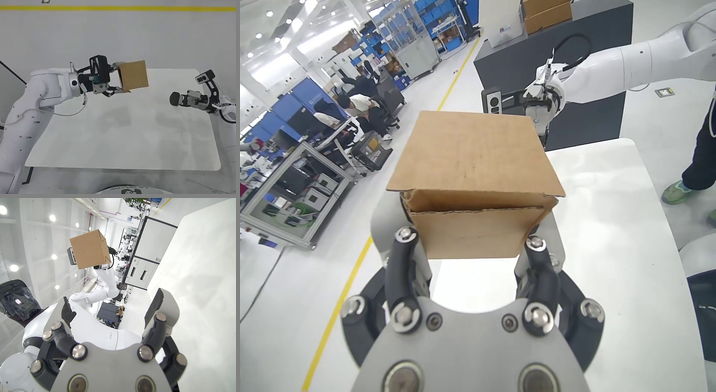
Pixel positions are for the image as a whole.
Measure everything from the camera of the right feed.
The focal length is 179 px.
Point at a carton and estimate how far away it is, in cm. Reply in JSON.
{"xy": [474, 159], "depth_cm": 9.4}
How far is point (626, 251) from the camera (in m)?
0.38
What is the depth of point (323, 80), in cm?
479.0
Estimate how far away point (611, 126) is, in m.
1.07
